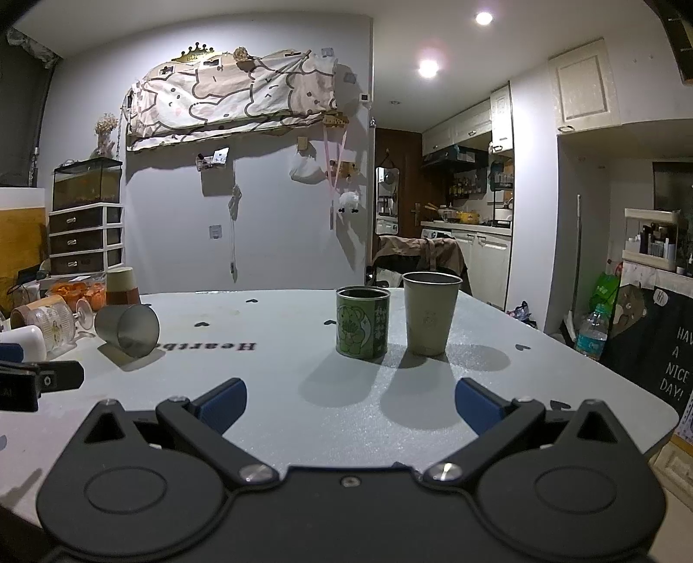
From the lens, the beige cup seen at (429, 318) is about 1.3 ft away.
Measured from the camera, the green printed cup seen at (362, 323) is 1.3 ft away.
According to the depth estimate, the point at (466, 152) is 8.9 ft from the camera.
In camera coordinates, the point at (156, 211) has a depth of 3.9 ft.
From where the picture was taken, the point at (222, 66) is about 3.5 ft away.
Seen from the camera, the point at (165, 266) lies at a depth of 4.1 ft.
